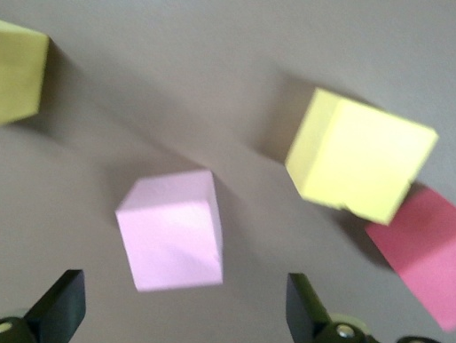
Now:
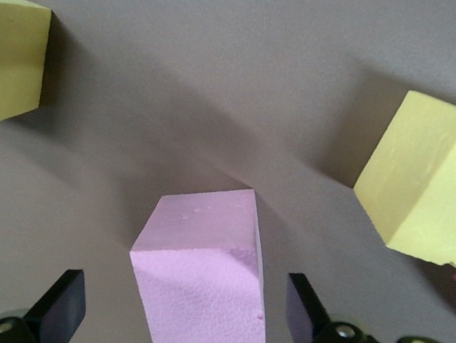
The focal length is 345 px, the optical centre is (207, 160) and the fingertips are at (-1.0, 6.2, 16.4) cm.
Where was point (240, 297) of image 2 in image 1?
[201, 244]
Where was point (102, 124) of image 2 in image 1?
[89, 124]
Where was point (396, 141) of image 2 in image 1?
[308, 125]
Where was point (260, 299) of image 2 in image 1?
[216, 245]
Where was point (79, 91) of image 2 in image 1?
[70, 97]
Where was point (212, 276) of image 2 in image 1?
[179, 230]
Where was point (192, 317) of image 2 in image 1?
[165, 263]
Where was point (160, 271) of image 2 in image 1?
[139, 227]
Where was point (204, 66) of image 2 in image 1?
[168, 76]
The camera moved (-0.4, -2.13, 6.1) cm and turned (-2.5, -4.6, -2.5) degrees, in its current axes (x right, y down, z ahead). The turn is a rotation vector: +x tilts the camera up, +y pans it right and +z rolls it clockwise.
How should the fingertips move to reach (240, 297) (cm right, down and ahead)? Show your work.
Same point in image 1: (201, 244)
Lens distortion: small
With the camera's turn undone = (201, 244) rotated by (2.5, 4.6, 2.5) degrees = (225, 229)
Parallax in y = 229 − 297 = -68 px
Pixels from centre = 229 − 160 = 69 px
Depth = (focal length × move down − pixels from centre × move ahead) / parallax = (345 × (-2.13) − 69 × 6.1) / (-68) = (-734.85 − 420.9) / (-68) = -1155.75 / (-68) = 17.0 cm
Right of the camera = (x − centre x) × depth / focal length = (240 − 207) × 17.0 / 345 = 1.6 cm
Down from the camera = (y − centre y) × depth / focal length = (297 − 160) × 17.0 / 345 = 6.8 cm
Offset = (right, down, depth) − fingertips = (1.6, 6.8, 17.0) − (-1.0, 6.2, 16.4) = (2.6, 0.6, 0.6) cm
Between the fingers? maybe
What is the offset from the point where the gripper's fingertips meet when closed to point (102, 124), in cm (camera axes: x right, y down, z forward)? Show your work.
Same point in image 1: (89, 124)
Lens distortion: small
With the camera's turn undone = (89, 124) rotated by (2.5, 4.6, 2.5) degrees = (121, 105)
Parallax in x = 121 − 102 = 19 px
Pixels from centre = 121 − 207 = -86 px
Depth = (focal length × move right − pixels from centre × move ahead) / parallax = (345 × (-0.4) − (-86) × 6.1) / 19 = (-138 − (-524.6)) / 19 = 386.6 / 19 = 20.3 cm
Right of the camera = (x − centre x) × depth / focal length = (102 − 207) × 20.3 / 345 = -6.2 cm
Down from the camera = (y − centre y) × depth / focal length = (124 − 160) × 20.3 / 345 = -2.1 cm
Offset = (right, down, depth) − fingertips = (-6.2, -2.1, 20.3) − (-1.0, 6.2, 16.4) = (-5.2, -8.3, 3.9) cm
Between the fingers? no
